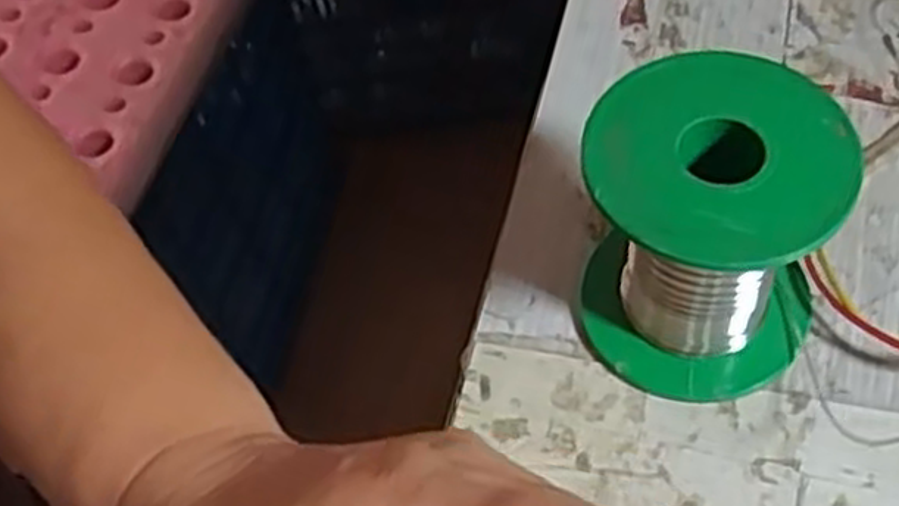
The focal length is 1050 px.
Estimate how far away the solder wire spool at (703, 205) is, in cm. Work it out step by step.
Edges: (719, 50), (719, 403)
True span ≈ 9.6 cm
Span in pixels = 403 - 50 = 353 px
Distance = focal length * true span / span in pixels = 1050 * 9.6 / 353 = 28.6 cm
